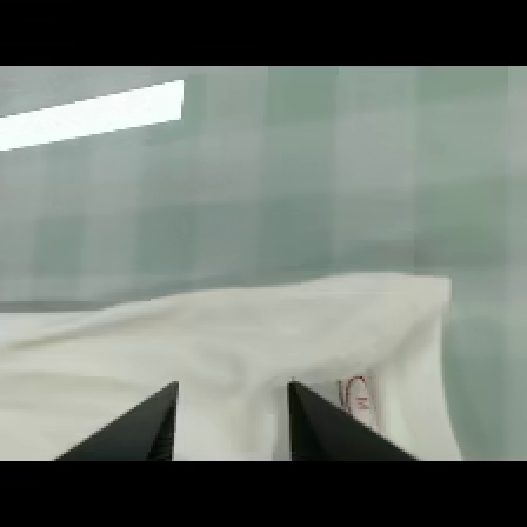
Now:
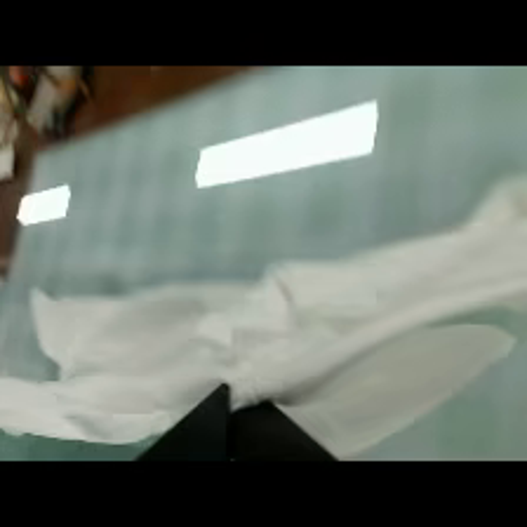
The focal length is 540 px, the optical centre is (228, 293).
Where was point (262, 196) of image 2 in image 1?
out of view
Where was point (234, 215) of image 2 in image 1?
out of view
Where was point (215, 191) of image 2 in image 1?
out of view
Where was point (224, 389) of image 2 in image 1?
on the gripper
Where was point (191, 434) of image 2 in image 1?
on the gripper
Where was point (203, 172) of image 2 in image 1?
out of view
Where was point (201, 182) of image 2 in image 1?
out of view
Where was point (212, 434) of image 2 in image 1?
on the gripper
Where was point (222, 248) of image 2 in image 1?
out of view
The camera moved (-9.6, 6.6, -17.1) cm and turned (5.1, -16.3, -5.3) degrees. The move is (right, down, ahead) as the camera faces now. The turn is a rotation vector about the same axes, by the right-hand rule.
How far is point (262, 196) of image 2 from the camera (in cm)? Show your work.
Match in image 1: out of view, so can't triangulate
Depth ≈ 57.1 cm
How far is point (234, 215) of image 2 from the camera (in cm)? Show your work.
Match in image 1: out of view, so can't triangulate
Depth ≈ 59.0 cm
